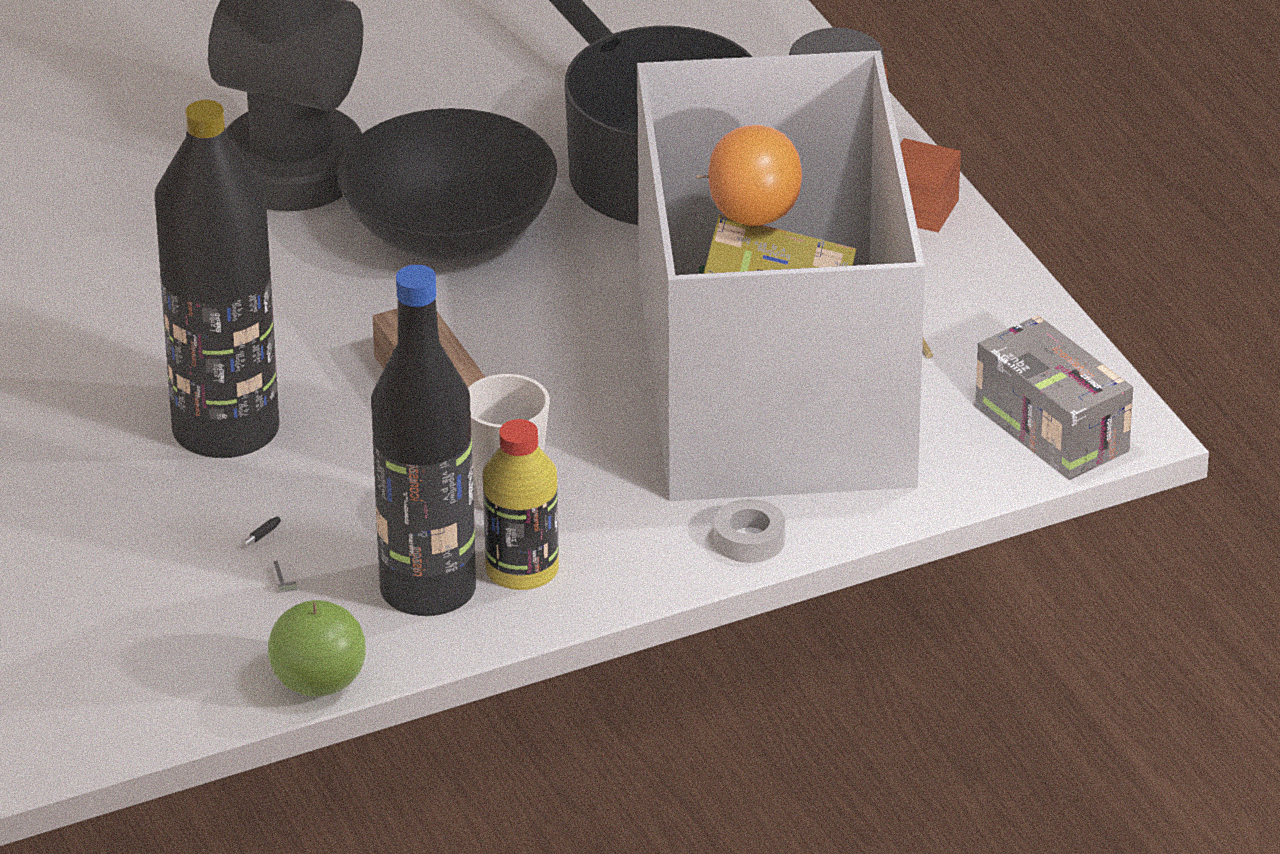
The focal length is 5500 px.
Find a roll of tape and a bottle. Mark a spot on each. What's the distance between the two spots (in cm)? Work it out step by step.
Roll of tape: pixel (750, 518), depth: about 436.6 cm
Bottle: pixel (423, 463), depth: about 419.5 cm
Gap across the image: about 25.7 cm
Depth gap = 436.6 - 419.5 = 17.1 cm
Total distance = sqrt(gap across the image^2 + depth gap^2) = sqrt(25.7^2 + 17.1^2) = 30.9 cm
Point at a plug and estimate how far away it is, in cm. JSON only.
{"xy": [262, 531], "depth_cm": 436.1}
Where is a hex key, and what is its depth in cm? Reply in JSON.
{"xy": [281, 579], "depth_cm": 431.5}
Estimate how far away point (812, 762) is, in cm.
522.6
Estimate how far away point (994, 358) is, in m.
4.439
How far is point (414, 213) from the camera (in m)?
4.705
